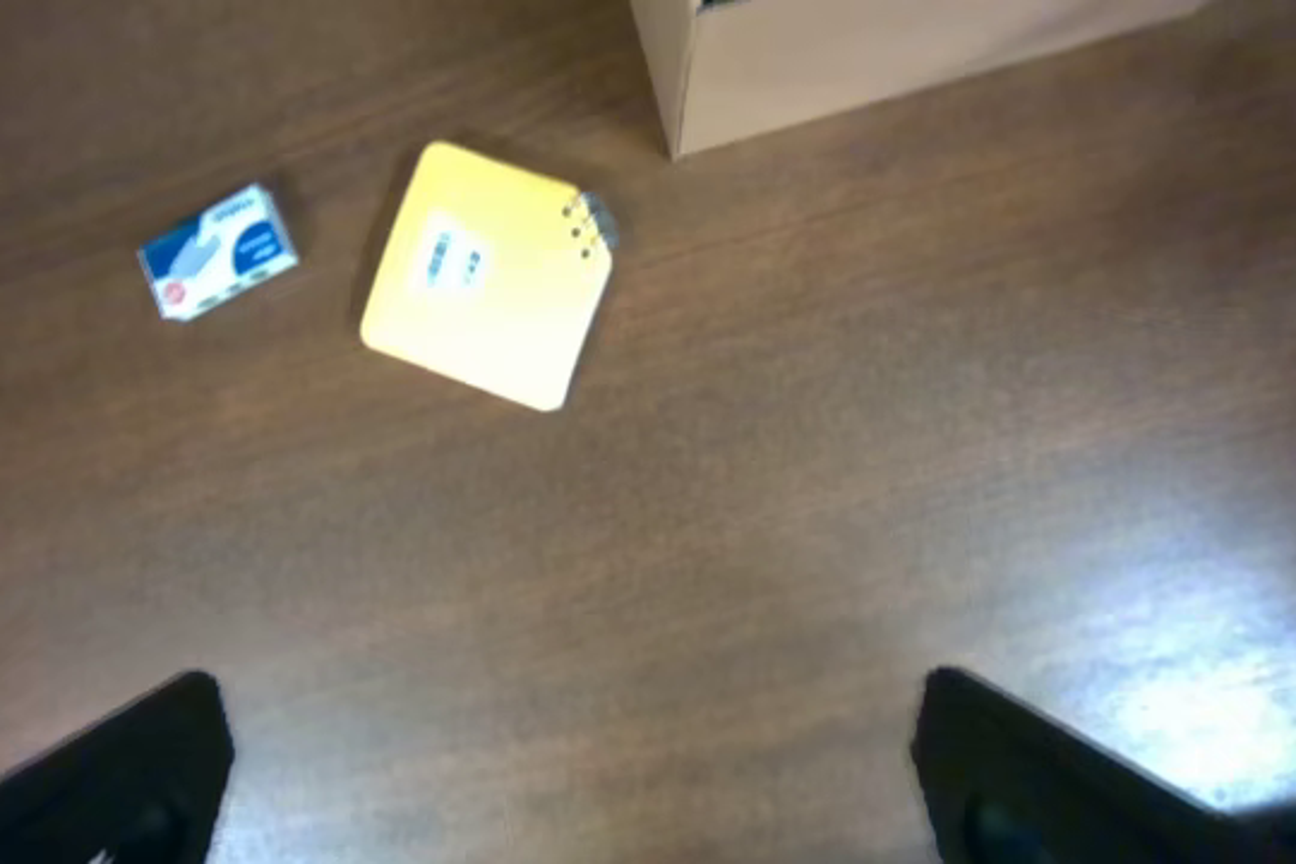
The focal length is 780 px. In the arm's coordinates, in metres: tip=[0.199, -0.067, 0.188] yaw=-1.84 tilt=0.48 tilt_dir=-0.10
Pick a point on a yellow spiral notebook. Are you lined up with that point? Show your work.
Yellow spiral notebook: pixel (498, 253)
Going straight down, the gripper lands at: (625, 532)
Error right in the image ≈ -0.047 m
Error up in the image ≈ 0.102 m
Image right, in the arm's axes = (cos(yaw), sin(yaw)) = (cos(-1.84), sin(-1.84)) = (-0.266, -0.964)
Image up, in the arm's axes = (-sin(yaw), cos(yaw)) = (0.964, -0.266)
Move = error right × image right + error up × image up = -0.047 × (-0.266, -0.964) + 0.102 × (0.964, -0.266) = (0.111, 0.018) m
Target = tip + move = (0.199, -0.067) + (0.111, 0.018) = (0.310, -0.049) m
Distance to move = √(0.111² + 0.018²) = 0.112 m
Lined up (within 0.02 m)? 0.112 ≥ 0.02, so no
